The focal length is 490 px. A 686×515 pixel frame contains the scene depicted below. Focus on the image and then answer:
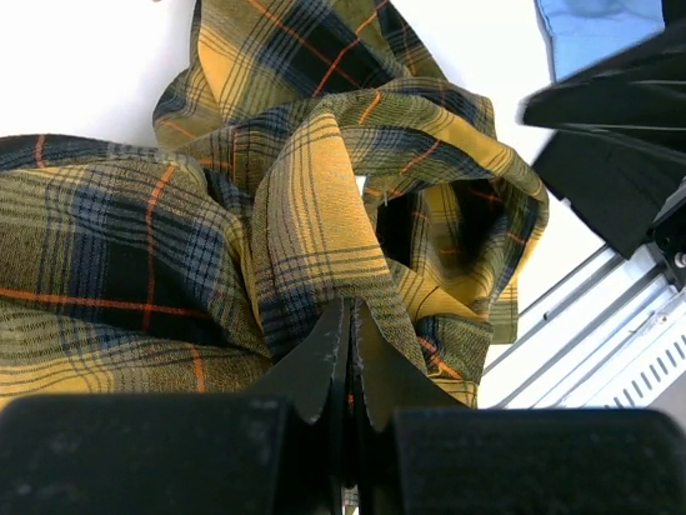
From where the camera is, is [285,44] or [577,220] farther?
[577,220]

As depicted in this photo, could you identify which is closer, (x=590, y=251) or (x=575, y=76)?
(x=575, y=76)

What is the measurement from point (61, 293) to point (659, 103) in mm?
203

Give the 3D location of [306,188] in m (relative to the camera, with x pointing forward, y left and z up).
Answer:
(0.147, 0.011, 0.021)

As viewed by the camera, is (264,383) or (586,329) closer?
(264,383)

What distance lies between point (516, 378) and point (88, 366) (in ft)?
1.023

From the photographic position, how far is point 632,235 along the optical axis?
40.2 cm

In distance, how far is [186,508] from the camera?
1.19 inches

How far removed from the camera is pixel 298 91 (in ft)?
0.914

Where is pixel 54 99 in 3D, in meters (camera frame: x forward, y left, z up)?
(0.307, 0.184, 0.101)

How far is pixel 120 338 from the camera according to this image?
0.165 metres

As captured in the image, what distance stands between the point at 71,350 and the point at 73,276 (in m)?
0.024

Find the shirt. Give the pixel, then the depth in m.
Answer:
[314,173], 0.147 m

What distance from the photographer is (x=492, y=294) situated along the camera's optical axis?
29.5 centimetres

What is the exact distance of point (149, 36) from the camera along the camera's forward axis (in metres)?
0.322

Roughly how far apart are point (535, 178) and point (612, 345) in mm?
219

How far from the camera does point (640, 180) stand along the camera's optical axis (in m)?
0.404

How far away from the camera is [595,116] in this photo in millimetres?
161
